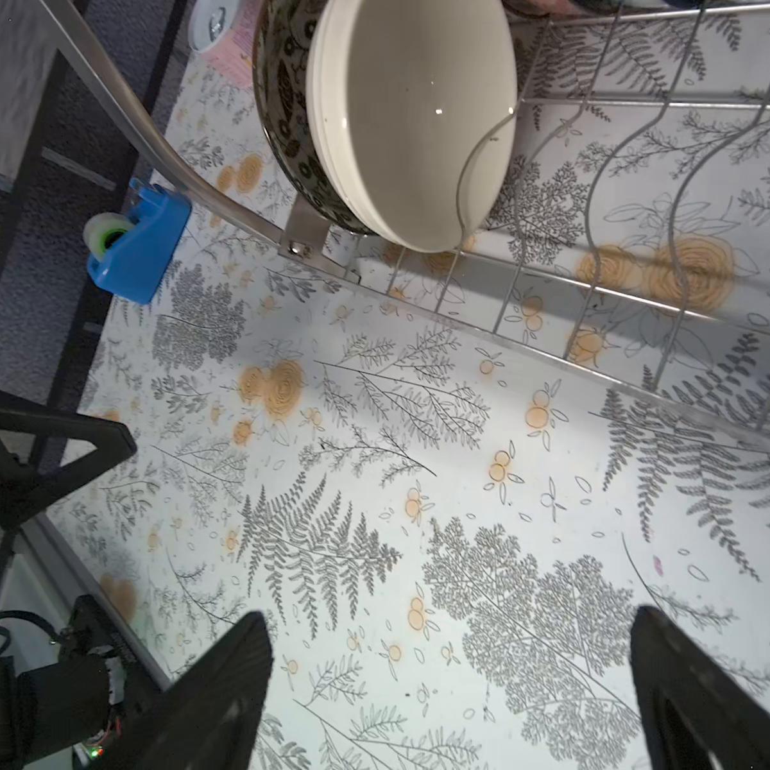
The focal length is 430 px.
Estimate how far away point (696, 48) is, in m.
0.23
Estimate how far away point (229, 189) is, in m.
0.44
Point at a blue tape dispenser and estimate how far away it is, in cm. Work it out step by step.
Pixel: (137, 246)
Edge pixels: (105, 290), (154, 185)
Size in the image = √((154 - 105)² + (290 - 185)²) = 116 px
Actual size ≈ 11.5 cm
Depth = focal length · actual size / size in the image = 430 · 11.5 / 116 = 42.6 cm
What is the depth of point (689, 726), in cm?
7.5
